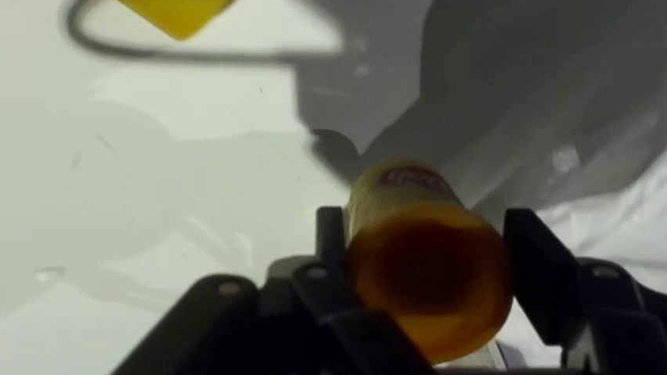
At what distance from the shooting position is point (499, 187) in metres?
0.27

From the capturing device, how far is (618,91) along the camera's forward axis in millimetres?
250

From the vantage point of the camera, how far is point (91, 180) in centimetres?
26.1

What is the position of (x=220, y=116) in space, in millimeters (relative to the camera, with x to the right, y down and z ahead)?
(-49, -31, 247)

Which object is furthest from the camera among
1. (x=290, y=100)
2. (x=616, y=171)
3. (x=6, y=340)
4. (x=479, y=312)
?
(x=6, y=340)

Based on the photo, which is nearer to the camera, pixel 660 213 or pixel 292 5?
pixel 292 5

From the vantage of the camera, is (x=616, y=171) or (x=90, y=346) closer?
(x=616, y=171)

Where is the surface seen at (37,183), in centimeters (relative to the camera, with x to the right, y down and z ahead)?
(-13.6, -0.2, 26.0)

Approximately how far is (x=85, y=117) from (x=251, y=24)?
8.4 cm

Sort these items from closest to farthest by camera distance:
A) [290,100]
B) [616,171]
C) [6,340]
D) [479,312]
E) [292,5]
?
1. [479,312]
2. [292,5]
3. [290,100]
4. [616,171]
5. [6,340]

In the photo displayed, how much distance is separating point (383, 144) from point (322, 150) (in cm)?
2.8

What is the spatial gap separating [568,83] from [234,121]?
5.73 inches

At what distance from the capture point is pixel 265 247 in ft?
0.95

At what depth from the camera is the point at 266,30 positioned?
0.742ft

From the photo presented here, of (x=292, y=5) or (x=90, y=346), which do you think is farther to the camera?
(x=90, y=346)

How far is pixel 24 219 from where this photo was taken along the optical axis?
0.27m

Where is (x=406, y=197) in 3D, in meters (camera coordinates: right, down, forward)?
(0.020, 0.003, 0.161)

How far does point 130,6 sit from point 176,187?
103 millimetres

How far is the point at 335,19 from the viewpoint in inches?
8.88

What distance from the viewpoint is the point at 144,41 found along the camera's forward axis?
0.23 metres

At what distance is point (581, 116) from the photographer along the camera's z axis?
25.6 cm

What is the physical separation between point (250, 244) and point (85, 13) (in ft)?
0.43

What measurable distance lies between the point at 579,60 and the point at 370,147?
9.6 centimetres
